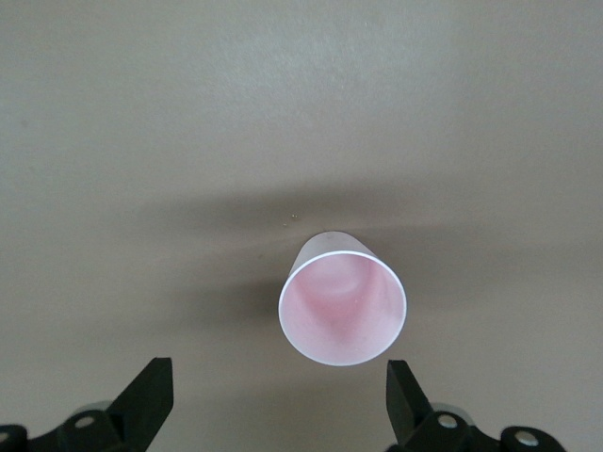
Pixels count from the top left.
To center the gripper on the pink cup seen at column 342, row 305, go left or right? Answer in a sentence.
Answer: I'm going with right.
